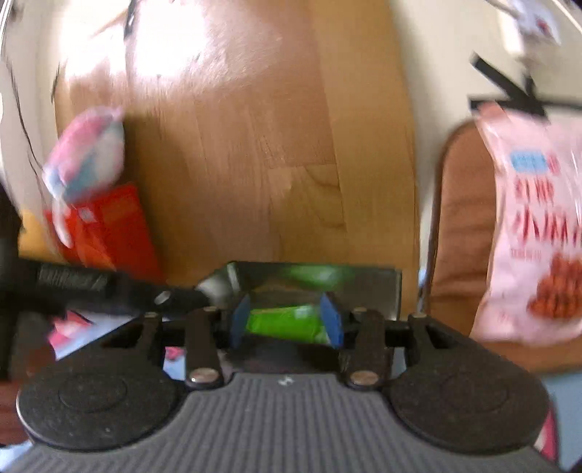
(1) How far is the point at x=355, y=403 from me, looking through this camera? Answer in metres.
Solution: 0.047 m
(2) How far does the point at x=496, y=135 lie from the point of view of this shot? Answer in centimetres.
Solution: 16.8 cm
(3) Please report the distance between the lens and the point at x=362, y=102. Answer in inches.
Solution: 9.6 in
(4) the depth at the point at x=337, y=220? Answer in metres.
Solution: 0.321 m
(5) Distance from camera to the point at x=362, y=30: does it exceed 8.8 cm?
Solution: yes
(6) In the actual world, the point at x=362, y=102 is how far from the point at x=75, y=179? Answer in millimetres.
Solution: 384 mm
